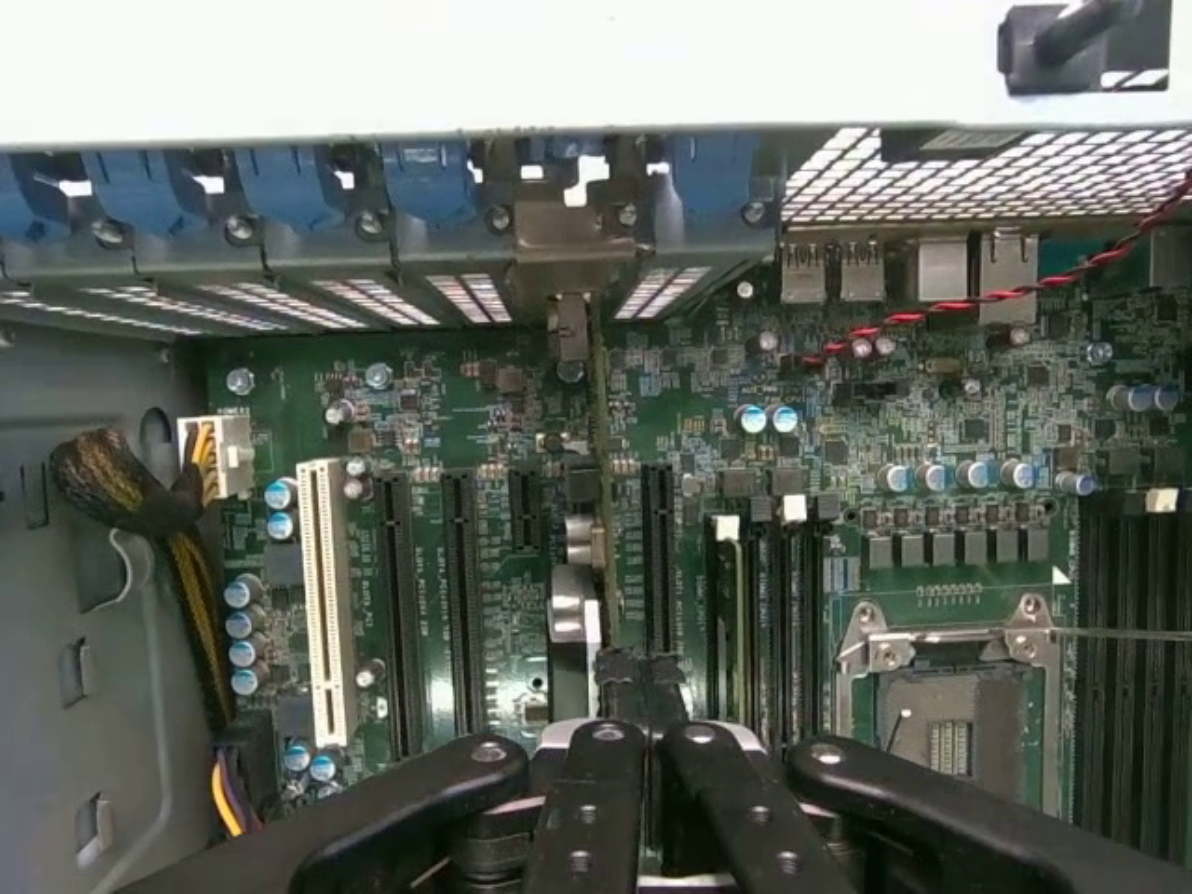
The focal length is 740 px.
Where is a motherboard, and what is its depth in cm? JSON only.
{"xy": [883, 544], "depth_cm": 23.0}
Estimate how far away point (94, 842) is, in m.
0.173
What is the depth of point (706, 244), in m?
0.118
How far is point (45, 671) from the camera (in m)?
0.160
